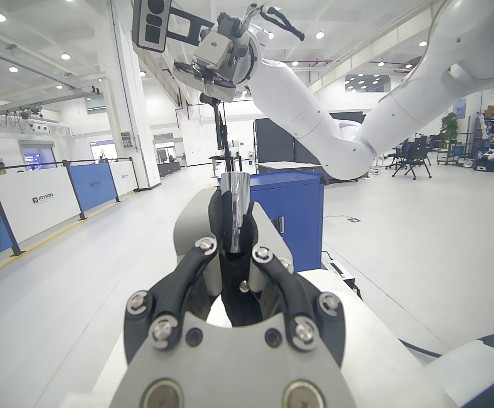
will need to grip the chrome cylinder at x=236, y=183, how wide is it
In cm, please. 1.5 centimetres wide.
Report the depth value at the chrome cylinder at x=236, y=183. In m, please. The chrome cylinder at x=236, y=183 sits about 0.117 metres away.
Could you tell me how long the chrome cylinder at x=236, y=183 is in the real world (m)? Estimated 0.050 metres.
